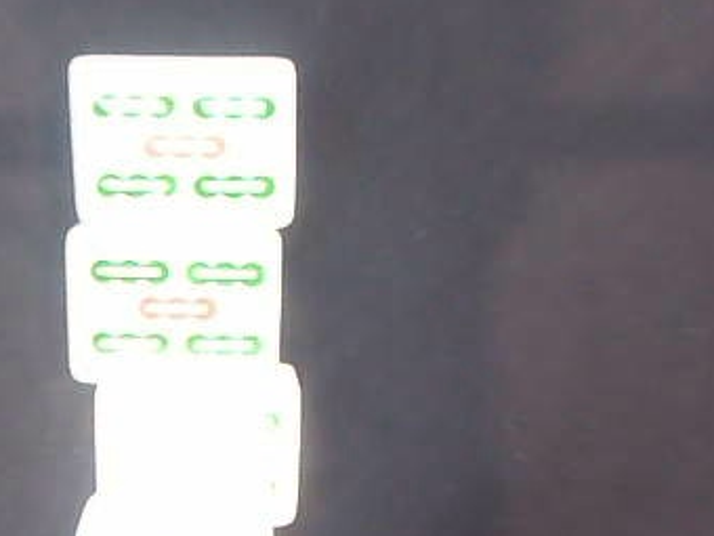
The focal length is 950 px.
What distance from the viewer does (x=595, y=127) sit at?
0.23 metres

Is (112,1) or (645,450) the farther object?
(645,450)

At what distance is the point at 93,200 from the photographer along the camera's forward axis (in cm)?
19.4

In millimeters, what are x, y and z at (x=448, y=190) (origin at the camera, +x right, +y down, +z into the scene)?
(21, -18, 225)

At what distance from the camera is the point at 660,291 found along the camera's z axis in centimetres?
23.7

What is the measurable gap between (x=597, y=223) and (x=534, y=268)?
1.8cm

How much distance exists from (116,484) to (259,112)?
86 millimetres

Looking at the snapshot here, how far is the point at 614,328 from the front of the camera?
0.777 ft

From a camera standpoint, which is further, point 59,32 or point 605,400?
point 605,400

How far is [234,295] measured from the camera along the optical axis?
201 mm

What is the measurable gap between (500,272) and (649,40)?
0.06 meters

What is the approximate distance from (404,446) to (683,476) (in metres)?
0.07

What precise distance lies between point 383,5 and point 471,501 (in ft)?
0.40

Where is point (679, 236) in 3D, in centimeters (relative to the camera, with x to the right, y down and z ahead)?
(7.6, -0.7, 23.4)

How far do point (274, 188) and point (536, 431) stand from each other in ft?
0.31

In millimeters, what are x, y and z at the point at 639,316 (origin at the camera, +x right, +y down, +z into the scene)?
(68, 12, 237)

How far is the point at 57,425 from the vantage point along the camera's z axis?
0.22 metres

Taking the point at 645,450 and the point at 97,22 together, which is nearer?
the point at 97,22

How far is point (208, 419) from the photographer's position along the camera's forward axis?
0.672 ft

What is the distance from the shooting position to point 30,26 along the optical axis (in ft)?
0.67

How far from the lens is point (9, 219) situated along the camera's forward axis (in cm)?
21.2
